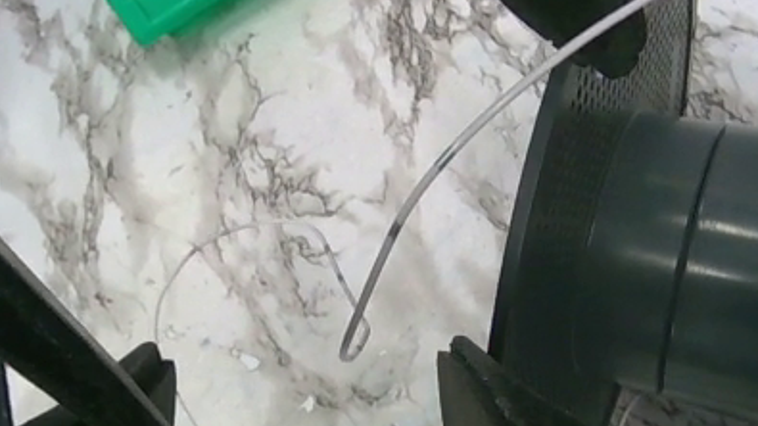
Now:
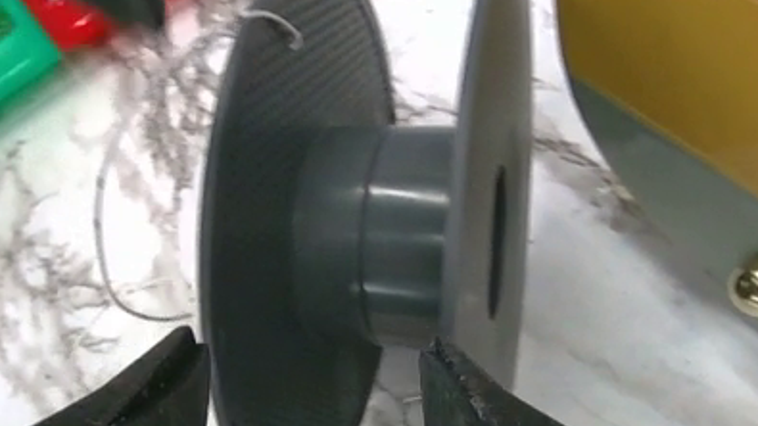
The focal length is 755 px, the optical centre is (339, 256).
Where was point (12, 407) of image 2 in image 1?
[226, 308]
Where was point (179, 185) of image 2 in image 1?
[419, 94]
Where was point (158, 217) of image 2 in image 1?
[393, 127]
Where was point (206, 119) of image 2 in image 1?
[454, 24]
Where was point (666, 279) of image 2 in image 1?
out of view
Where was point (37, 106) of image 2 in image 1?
out of view
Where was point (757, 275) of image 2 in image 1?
out of view
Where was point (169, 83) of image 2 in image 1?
out of view
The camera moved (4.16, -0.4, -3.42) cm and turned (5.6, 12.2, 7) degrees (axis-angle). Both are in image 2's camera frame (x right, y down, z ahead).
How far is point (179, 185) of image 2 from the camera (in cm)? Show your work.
In image 1: (419, 94)
Lens distortion: small
Corrected for the turn = (419, 94) rotated by (-5.6, -12.2, -7) degrees = (242, 171)
Disparity in x = 242 - 179 = 63 px
Pixels from centre = 242 - 339 = -97 px
Depth = (focal length * move right - pixels from centre * move ahead) / disparity = (755 * 4.16 - (-97) * (-3.42)) / 63 = (3140.8 - 331.74) / 63 = 2809.06 / 63 = 44.6 cm
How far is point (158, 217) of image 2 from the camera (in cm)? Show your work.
In image 1: (393, 127)
Lens distortion: small
Corrected for the turn = (393, 127) rotated by (-5.6, -12.2, -7) degrees = (220, 205)
Disparity in x = 220 - 158 = 62 px
Pixels from centre = 220 - 339 = -119 px
Depth = (focal length * move right - pixels from centre * move ahead) / disparity = (755 * 4.16 - (-119) * (-3.42)) / 62 = (3140.8 - 406.98) / 62 = 2733.82 / 62 = 44.1 cm
